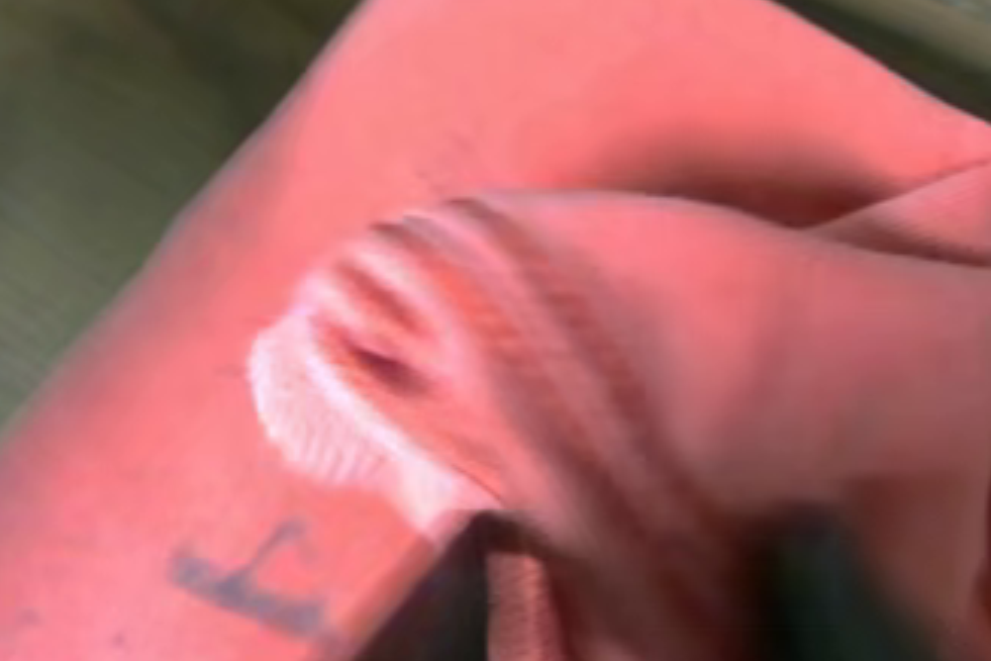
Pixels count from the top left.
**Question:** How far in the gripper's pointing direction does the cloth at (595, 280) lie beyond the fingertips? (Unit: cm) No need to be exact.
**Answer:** 2

